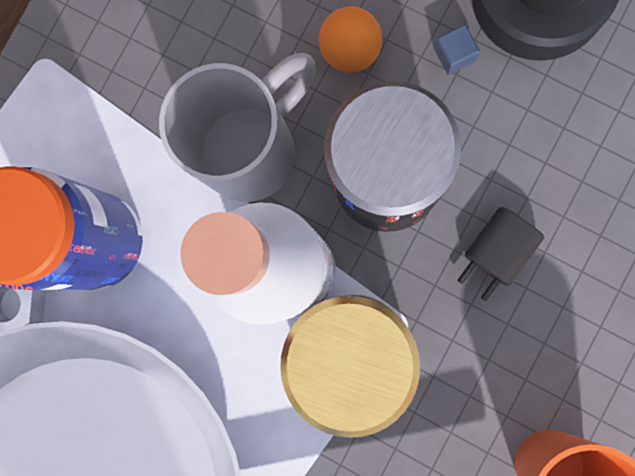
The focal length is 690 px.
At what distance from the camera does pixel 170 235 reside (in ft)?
1.60

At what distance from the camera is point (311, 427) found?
46.9 cm

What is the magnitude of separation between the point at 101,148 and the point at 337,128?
0.20m

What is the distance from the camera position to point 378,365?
0.36 m

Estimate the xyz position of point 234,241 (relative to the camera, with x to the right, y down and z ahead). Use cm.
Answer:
(-3.0, 0.1, 24.8)

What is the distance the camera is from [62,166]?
49.6cm

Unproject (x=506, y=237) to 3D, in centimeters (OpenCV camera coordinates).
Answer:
(12.3, 0.0, 44.6)

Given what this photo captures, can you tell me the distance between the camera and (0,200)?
14.45 inches

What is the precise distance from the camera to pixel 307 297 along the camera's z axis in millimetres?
334

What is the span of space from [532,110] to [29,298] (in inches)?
14.40

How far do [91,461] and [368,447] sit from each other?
189mm

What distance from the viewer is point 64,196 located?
1.230 feet

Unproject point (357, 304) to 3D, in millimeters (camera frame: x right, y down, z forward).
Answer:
(21, 35, 364)

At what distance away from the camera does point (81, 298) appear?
1.600 feet

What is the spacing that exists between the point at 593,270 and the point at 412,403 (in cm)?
15.2

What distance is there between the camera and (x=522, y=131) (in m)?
0.47

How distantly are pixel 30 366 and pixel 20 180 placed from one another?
16.8cm
